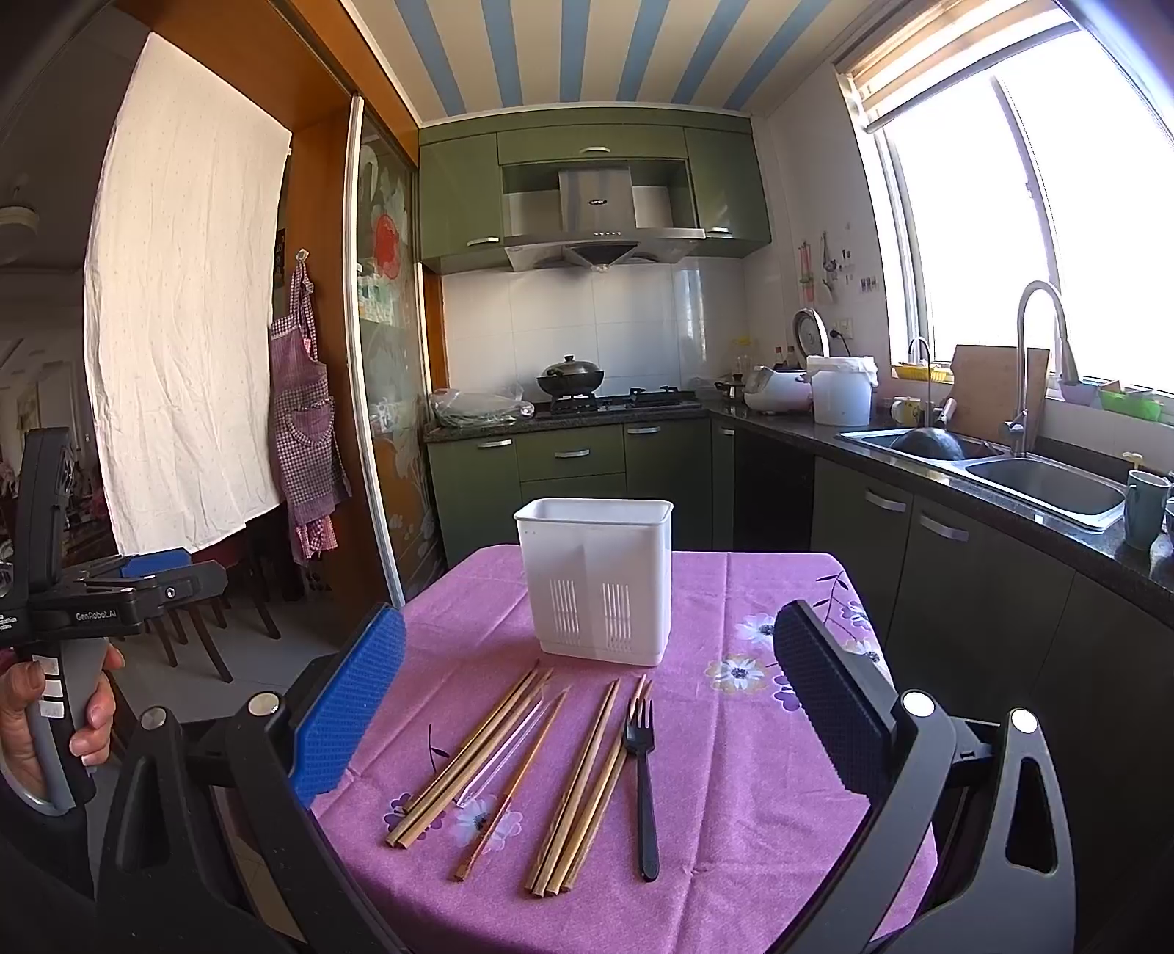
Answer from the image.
Q: Do you know how wide the white holder is?
1. 25 cm 2. 14 cm
A: 2. 14 cm
Q: which of the white holder and the black fork does the camera see from farther away
1. the black fork 2. the white holder
A: 2. the white holder
Q: How far from the camera would you say the table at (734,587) is?
1. 12 cm 2. 26 cm 3. 124 cm 4. 57 cm
A: 4. 57 cm
Q: what is distance between the black fork at (642,778) and the table
1. 21 cm 2. 33 cm 3. 13 cm 4. 53 cm
A: 2. 33 cm
